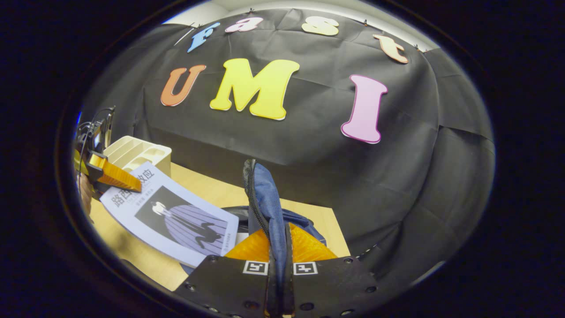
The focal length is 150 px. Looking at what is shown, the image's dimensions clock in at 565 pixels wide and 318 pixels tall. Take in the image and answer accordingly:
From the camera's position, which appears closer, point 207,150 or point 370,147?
point 370,147

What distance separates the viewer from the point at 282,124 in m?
0.521

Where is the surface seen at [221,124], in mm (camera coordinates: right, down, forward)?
(-257, -238, 567)

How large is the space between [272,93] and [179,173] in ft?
1.965

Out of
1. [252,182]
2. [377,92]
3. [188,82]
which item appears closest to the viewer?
[252,182]

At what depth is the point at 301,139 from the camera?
51.9 cm

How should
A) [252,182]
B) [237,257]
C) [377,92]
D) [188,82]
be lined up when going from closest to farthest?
[237,257] < [252,182] < [377,92] < [188,82]

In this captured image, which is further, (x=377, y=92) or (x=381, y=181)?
(x=381, y=181)

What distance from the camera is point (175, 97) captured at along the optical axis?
1.744 ft

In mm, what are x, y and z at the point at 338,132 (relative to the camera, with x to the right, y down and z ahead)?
(210, -162, 478)

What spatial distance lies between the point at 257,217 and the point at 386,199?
0.643 m

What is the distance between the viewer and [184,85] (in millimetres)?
505

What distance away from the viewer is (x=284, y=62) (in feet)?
1.435

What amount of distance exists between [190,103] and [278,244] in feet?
2.568

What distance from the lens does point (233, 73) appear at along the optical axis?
481mm

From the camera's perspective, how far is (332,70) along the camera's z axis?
0.416m

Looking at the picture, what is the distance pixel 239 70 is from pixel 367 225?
1.017 meters

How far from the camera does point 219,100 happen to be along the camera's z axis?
21.13 inches

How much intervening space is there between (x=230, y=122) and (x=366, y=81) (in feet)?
1.959

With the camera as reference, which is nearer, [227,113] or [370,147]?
[370,147]

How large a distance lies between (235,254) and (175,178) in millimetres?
652

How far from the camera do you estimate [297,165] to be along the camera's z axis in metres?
0.557

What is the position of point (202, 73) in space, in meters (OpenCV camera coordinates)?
(-0.392, -0.563, 0.482)
